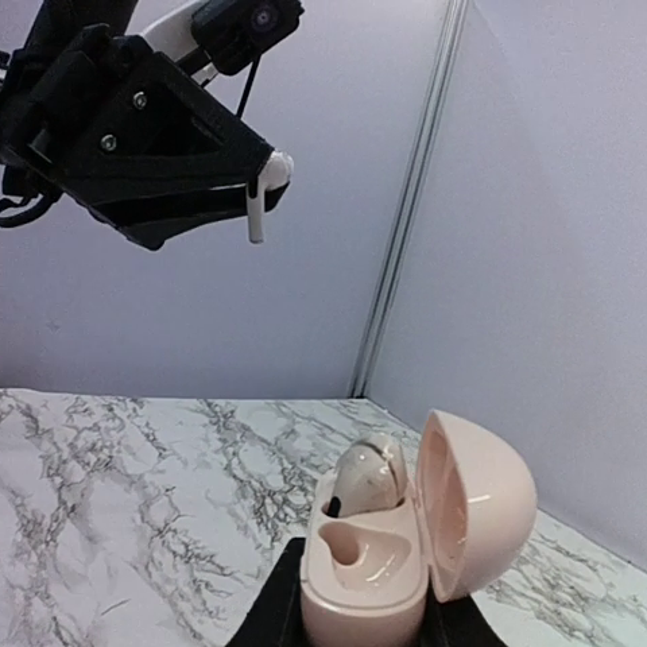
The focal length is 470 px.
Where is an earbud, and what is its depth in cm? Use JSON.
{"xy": [371, 484], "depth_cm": 8.4}
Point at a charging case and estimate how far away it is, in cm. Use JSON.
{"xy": [352, 600], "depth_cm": 6.0}
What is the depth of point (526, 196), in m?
0.748
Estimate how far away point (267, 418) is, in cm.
73.5
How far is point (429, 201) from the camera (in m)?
0.928
